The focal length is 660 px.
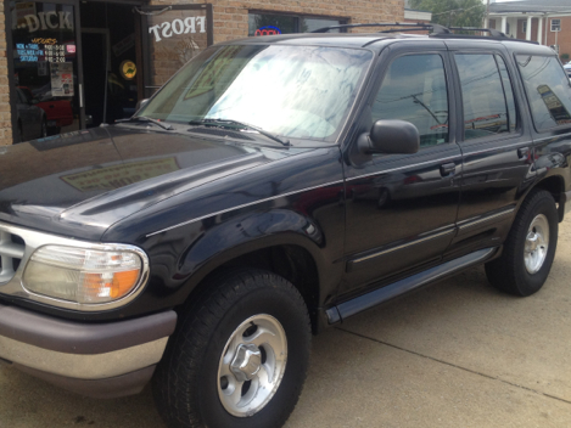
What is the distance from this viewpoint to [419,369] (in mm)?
4040

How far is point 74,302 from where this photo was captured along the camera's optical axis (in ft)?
8.11

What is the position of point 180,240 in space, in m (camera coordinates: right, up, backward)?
(-0.42, -0.10, -2.63)

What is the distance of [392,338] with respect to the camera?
14.8 feet

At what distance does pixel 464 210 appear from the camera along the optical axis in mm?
4269

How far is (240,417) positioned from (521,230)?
2910mm

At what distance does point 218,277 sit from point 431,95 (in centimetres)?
198

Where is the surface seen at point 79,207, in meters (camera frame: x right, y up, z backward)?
(-0.81, 0.03, -2.60)

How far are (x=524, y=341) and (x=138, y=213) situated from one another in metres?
3.02

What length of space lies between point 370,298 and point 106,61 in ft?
27.6

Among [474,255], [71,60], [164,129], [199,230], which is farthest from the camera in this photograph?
[71,60]

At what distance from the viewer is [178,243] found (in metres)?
2.62

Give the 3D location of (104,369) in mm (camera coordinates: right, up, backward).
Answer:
(-678, -580, -2480)

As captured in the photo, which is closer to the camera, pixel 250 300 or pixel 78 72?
pixel 250 300

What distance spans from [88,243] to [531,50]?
4.08m

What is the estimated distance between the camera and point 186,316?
2.77m

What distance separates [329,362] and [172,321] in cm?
172

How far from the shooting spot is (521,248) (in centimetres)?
509

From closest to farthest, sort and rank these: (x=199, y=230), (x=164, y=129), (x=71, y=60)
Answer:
(x=199, y=230) < (x=164, y=129) < (x=71, y=60)

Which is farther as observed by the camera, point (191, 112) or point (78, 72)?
point (78, 72)

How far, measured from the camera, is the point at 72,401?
3531 millimetres

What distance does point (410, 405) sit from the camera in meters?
3.60

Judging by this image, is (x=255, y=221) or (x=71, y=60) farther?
(x=71, y=60)
